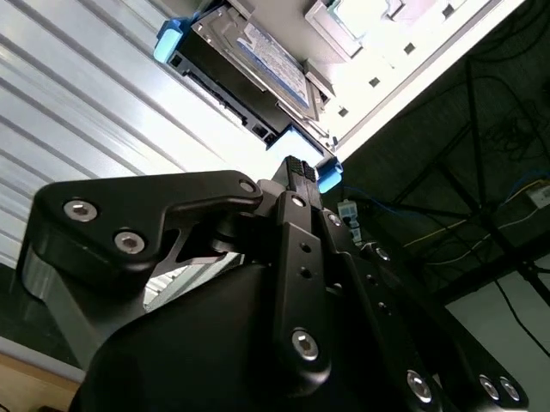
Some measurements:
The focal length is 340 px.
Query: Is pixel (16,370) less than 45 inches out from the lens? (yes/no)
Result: yes
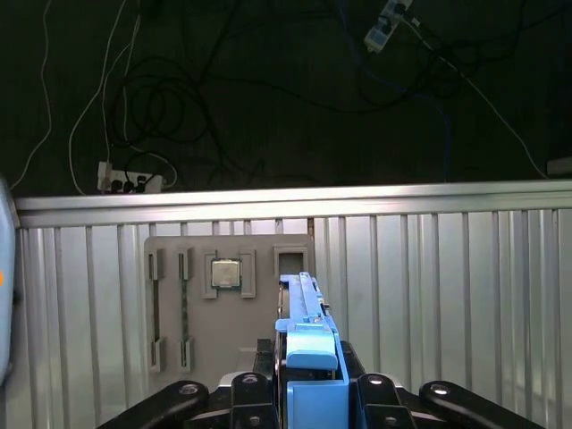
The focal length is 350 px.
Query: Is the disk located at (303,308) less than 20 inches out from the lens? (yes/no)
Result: yes
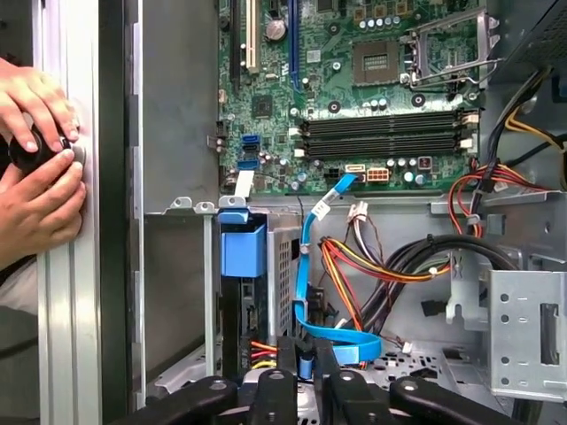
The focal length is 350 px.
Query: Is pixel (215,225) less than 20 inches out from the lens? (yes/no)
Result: yes
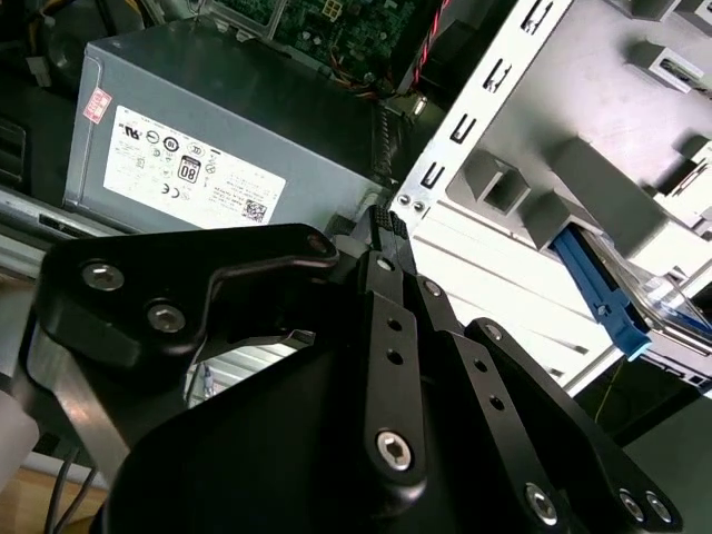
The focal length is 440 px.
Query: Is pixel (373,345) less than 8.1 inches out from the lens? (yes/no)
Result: yes
